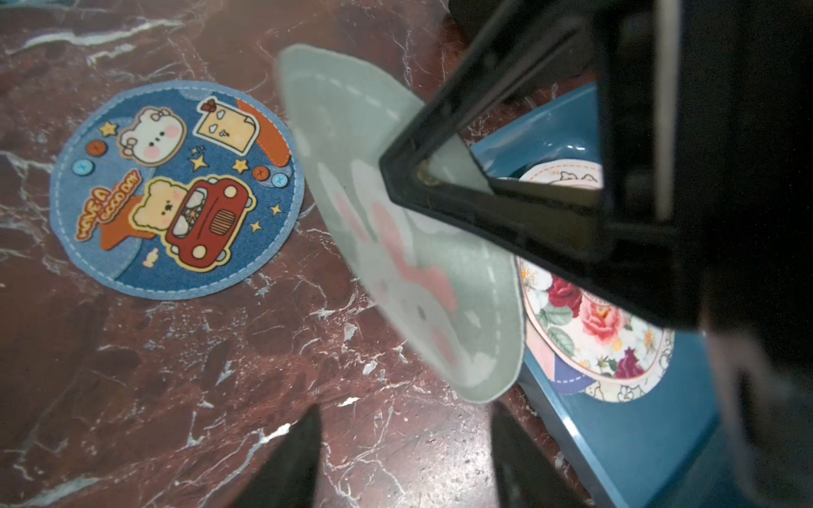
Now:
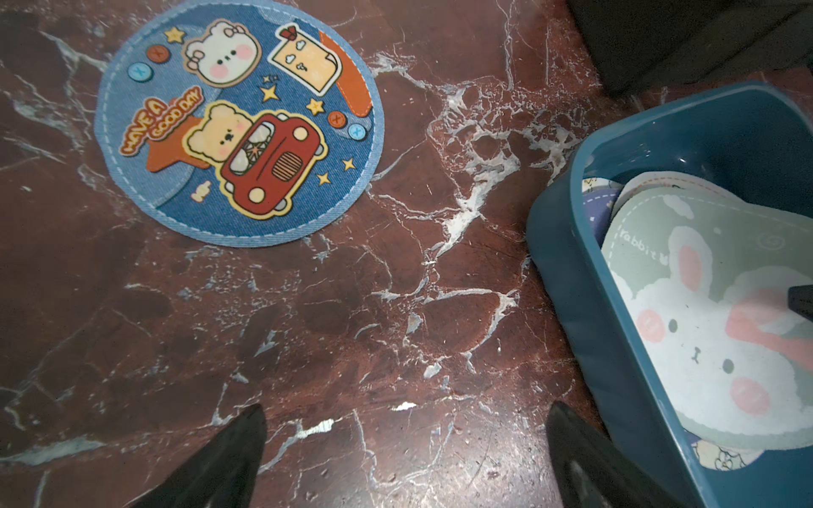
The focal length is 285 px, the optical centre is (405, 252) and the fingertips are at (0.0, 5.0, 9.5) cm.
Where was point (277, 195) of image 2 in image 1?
[216, 248]
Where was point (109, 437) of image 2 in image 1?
[103, 473]
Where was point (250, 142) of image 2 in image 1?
[188, 208]
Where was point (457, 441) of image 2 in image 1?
[397, 421]
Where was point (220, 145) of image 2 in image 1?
[162, 215]
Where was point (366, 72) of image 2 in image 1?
[282, 126]
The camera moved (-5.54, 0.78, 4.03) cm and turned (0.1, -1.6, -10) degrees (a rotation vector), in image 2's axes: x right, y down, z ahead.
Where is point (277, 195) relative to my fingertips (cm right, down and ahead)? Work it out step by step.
Match in image 1: (216, 248)
Lens distortion: small
Corrected for the turn = (216, 248) rotated by (-0.1, 1.6, 10) degrees = (231, 217)
Parallax in x = 231 - 277 = -46 px
Pixels from centre = 231 - 405 = -174 px
Depth = (focal length * move right - pixels from centre * move ahead) / parallax = (285 * (-5.54) - (-174) * 4.03) / (-46) = (-1578.9 - (-701.22)) / (-46) = -877.68 / (-46) = 19.1 cm
Right of the camera: about -8.6 cm
Down from the camera: about -3.6 cm
Offset = (right, down, depth) - fingertips = (-8.6, -3.6, 19.1) - (0.0, 5.0, 9.5) = (-8.6, -8.6, 9.6) cm
Is that point where the fingertips would close? no
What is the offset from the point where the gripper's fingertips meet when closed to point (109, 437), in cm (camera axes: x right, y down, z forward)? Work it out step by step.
Match in image 1: (103, 473)
Lens distortion: small, but non-square pixels can throw off triangulation
Depth: about 14.8 cm
Right of the camera: about -15.4 cm
Down from the camera: about 9.1 cm
Offset = (right, down, depth) - fingertips = (-15.4, 9.1, 14.8) - (0.0, 5.0, 9.5) = (-15.4, 4.1, 5.3) cm
Is that point where the fingertips would close? no
